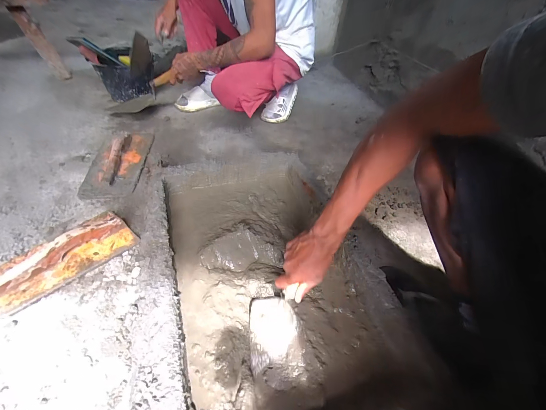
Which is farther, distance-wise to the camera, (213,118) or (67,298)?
(213,118)

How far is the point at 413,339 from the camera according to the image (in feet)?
1.405

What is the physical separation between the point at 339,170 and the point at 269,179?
31.4 centimetres

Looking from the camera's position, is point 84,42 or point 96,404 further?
point 84,42

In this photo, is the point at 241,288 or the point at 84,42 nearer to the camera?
the point at 241,288

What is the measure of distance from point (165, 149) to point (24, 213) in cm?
43.9

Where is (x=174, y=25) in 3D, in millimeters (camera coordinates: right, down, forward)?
(-401, -732, 1006)

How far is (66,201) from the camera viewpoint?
71.5 cm

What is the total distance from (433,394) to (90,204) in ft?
2.944

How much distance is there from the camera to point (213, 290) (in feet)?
1.645

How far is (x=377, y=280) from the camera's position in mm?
503

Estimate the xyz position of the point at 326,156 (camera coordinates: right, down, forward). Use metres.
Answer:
(0.211, -0.190, 0.976)

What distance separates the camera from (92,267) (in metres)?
0.554

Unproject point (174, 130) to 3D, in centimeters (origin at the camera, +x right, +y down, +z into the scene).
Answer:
(-41.2, -31.2, 103.6)

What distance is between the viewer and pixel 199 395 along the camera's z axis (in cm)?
38.8

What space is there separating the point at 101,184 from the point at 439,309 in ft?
3.099

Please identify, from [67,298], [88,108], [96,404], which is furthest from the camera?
[88,108]

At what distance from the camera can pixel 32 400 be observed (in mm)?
403

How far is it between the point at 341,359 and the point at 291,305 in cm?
12.9

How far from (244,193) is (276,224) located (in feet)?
0.486

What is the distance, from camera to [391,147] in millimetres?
336

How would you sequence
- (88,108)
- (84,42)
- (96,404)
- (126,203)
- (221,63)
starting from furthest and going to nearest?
(88,108), (84,42), (221,63), (126,203), (96,404)

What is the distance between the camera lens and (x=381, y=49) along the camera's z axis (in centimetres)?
131.7
